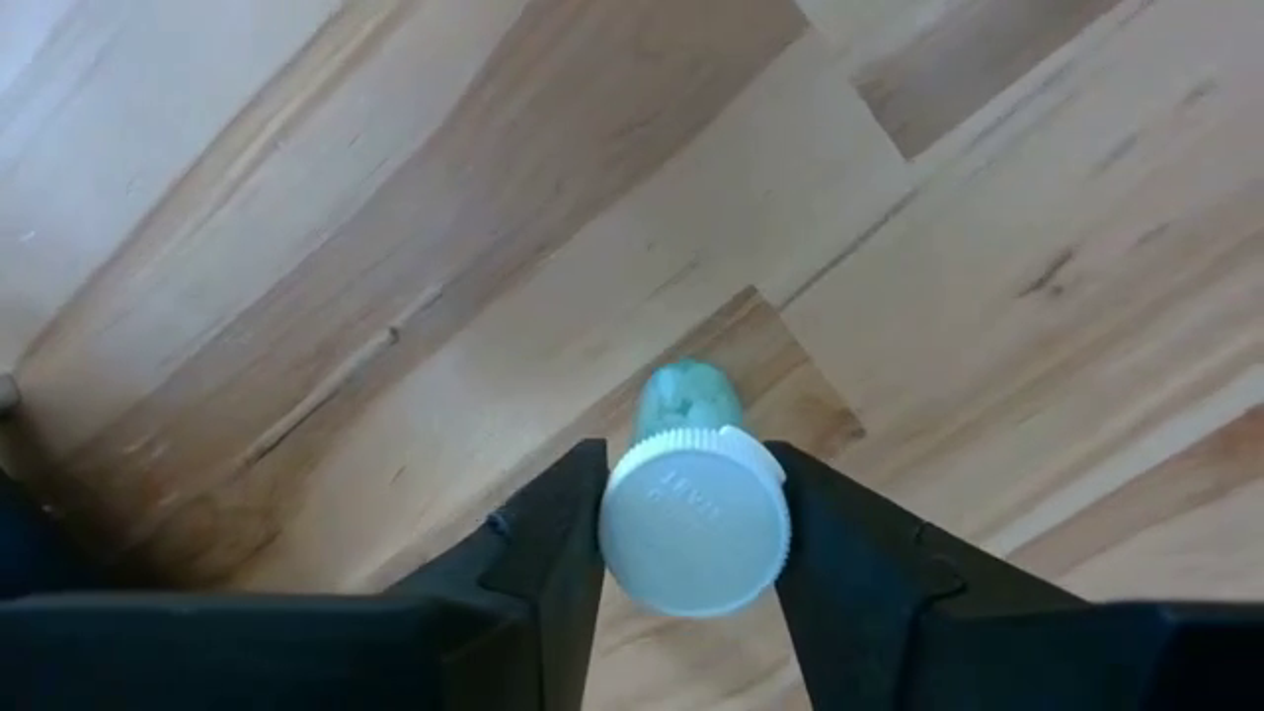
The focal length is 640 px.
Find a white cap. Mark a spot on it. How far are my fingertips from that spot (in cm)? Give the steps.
Where the fingertips would meet: at (696, 473), depth ≈ 11.0 cm
White cap: at (696, 512), depth ≈ 8.3 cm
Forward = object depth - fingertip depth = 8.3 - 11.0 = -2.7 cm
Right of the fingertips ≈ -0.2 cm
Down from the fingertips ≈ 0.1 cm
Straight-line distance = √(forward² + right² + down²) = √((-2.7)² + (-0.2)² + 0.1²) = 2.7 cm
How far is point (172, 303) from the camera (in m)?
0.152
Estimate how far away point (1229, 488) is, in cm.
14.3
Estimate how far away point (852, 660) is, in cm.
7.5
